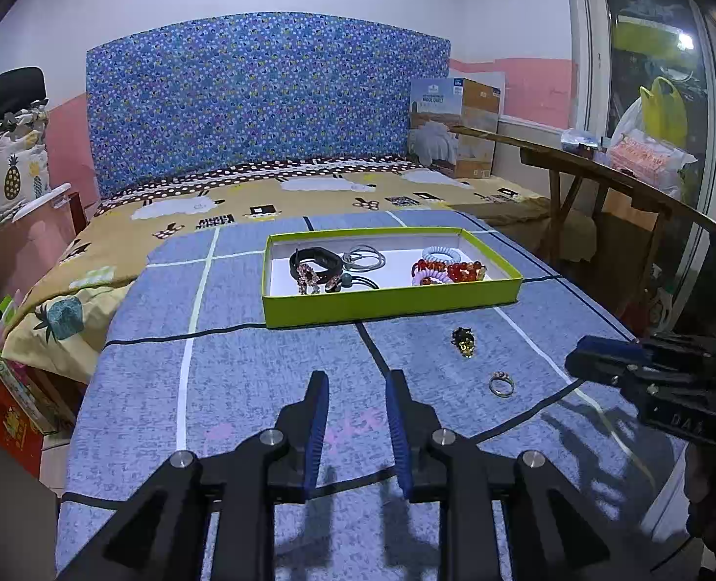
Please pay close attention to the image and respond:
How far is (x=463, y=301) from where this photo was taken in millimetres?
298

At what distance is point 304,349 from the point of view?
0.243 m

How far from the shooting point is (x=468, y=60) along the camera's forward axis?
136.4 cm

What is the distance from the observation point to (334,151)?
145.9 centimetres

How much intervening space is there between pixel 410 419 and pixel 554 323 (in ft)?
0.943

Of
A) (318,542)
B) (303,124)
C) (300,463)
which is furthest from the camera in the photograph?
(303,124)

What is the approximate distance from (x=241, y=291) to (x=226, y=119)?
1256mm

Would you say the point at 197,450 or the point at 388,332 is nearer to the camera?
the point at 197,450

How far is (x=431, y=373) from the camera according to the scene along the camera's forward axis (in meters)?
0.225

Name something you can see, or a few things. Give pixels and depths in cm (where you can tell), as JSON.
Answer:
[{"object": "small ring", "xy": [501, 384]}, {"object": "lime-green tray", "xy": [389, 301], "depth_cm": 27.6}, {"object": "gold-and-black brooch", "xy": [463, 343], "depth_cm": 25.2}, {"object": "wooden bench", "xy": [605, 180]}, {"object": "cardboard box", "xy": [458, 127], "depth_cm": 67.5}]

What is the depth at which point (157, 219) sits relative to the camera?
0.739 m

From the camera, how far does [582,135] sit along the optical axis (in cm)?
69.5

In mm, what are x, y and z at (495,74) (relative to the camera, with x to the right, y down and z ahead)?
(777, -1238, 1250)

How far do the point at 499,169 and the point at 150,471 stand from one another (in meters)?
1.743

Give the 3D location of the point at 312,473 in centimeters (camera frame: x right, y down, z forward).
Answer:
(-1.2, 4.9, 7.0)

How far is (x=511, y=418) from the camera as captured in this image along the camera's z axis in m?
0.185

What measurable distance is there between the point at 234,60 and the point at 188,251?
1.217m

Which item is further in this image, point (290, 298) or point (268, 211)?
point (268, 211)
